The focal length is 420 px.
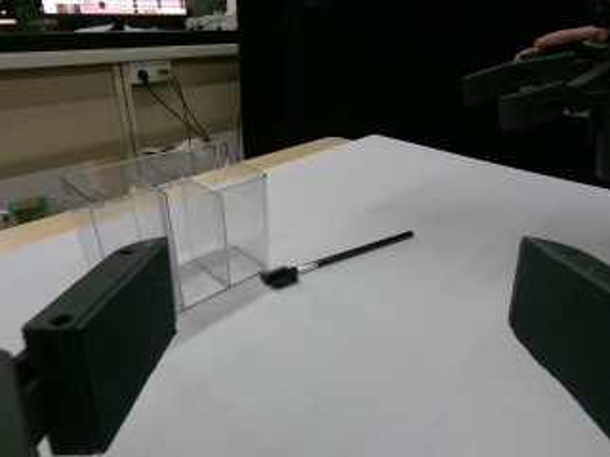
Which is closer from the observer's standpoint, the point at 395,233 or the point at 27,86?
the point at 395,233

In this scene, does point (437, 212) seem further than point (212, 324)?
Yes

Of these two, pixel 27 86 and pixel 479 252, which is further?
pixel 27 86

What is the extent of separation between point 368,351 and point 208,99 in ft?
5.824

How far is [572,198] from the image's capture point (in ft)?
1.647

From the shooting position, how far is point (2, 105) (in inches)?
54.02

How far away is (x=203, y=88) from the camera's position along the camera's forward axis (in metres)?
1.813

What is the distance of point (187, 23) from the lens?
190.4cm

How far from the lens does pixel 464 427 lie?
0.738ft

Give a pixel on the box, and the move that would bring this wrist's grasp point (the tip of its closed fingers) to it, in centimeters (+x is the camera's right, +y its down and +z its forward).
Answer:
(168,216), offset (-9.9, -1.6, 15.4)

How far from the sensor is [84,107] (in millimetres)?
1535

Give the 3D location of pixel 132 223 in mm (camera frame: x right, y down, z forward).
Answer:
(-105, -3, 253)

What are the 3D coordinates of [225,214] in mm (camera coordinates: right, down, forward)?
(-57, -10, 300)

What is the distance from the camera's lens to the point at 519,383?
0.828 feet

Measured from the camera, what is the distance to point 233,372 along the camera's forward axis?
0.841ft

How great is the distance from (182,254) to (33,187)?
88.15 inches

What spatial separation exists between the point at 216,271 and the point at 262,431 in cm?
12.9

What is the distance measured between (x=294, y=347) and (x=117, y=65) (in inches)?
62.37
